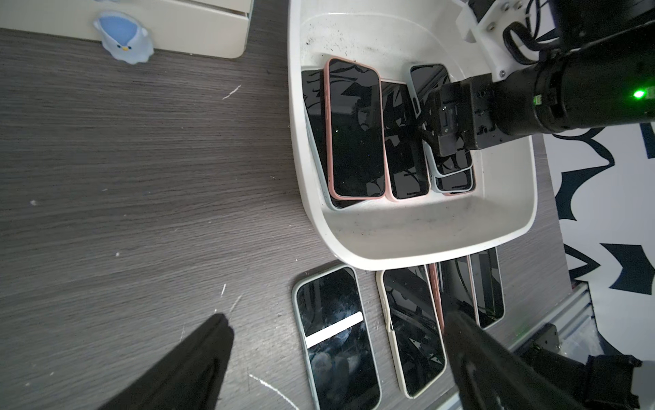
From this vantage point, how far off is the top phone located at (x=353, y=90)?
Estimated at 26.3 centimetres.

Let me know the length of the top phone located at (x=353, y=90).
Approximately 14.9 centimetres.

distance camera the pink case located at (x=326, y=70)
Around 24.9 centimetres.

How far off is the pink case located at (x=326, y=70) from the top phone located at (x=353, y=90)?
Estimated: 3.7 centimetres.

